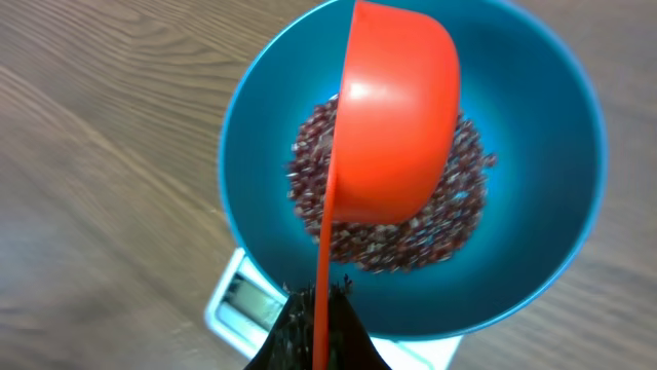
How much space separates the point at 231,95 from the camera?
29.8cm

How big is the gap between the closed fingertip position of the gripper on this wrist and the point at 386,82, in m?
0.066

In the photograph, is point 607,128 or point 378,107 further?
point 607,128

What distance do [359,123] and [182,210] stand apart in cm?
22.9

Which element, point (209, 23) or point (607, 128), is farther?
point (209, 23)

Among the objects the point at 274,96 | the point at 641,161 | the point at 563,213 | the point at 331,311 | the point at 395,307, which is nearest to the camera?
the point at 331,311

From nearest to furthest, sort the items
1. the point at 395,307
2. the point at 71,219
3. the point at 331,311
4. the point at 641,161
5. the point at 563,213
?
the point at 331,311, the point at 563,213, the point at 395,307, the point at 641,161, the point at 71,219

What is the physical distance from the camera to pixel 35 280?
11.54 inches

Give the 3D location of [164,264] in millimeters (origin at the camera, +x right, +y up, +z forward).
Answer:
(-131, -66, 270)

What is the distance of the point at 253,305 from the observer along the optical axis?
9.05 inches

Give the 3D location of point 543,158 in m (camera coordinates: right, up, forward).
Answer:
(0.106, 0.012, 0.161)

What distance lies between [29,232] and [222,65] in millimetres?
238

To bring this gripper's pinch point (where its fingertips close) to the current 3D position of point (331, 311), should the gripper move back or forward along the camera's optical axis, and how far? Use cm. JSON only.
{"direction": "back", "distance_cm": 1.9}

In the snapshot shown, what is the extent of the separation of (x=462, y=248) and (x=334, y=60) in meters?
0.133

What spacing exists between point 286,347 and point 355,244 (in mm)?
132

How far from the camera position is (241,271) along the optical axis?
0.777 ft

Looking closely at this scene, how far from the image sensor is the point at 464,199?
19.0 centimetres

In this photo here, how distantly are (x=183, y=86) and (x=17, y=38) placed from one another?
238 millimetres

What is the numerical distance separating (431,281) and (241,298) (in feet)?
0.429

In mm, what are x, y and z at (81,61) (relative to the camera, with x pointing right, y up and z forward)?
(-257, 129, 347)

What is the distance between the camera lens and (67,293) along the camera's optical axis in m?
0.283

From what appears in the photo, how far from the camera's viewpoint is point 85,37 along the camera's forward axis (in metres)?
0.355

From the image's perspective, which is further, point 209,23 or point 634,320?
point 209,23

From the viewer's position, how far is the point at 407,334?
0.129 m

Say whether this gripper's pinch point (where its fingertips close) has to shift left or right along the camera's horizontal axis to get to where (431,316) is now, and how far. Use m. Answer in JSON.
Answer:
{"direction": "right", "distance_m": 0.046}

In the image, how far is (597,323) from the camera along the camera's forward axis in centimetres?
20.1

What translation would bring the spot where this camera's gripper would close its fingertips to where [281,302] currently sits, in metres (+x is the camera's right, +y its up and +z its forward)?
(-0.030, -0.046, 0.130)
